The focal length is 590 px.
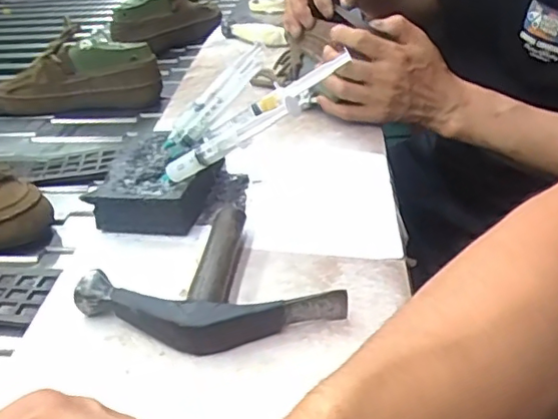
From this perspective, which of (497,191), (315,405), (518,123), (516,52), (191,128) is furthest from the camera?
(497,191)

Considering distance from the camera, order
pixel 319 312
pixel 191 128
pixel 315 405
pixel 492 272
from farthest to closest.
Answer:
pixel 191 128 > pixel 319 312 > pixel 492 272 > pixel 315 405

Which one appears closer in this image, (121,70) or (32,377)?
(32,377)

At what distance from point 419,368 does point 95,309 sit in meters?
0.224

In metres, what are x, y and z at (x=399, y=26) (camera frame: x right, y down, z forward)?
(0.123, -0.187, 0.603)

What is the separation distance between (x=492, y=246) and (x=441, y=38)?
63.9cm

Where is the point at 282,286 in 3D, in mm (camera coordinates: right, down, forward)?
(2, 53, 410)

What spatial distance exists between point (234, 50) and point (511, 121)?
1.472 ft

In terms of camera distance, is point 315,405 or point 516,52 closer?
point 315,405

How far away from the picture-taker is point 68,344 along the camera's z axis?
0.399m

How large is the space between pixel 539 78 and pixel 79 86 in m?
0.608

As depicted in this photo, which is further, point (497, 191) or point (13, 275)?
point (497, 191)

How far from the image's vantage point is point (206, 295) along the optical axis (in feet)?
1.238

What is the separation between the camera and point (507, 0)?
0.718m

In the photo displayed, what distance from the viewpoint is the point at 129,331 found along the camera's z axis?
378 millimetres

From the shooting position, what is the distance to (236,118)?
50.4 cm

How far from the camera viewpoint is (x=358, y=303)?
15.42 inches

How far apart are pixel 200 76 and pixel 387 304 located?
50.8 centimetres

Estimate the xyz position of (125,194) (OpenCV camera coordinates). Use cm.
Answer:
(-12.1, -1.1, 46.3)

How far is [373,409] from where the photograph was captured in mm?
229

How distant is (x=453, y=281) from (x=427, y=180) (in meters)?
0.603

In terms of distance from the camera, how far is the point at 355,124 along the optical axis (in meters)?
0.636

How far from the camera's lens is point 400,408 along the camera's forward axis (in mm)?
232
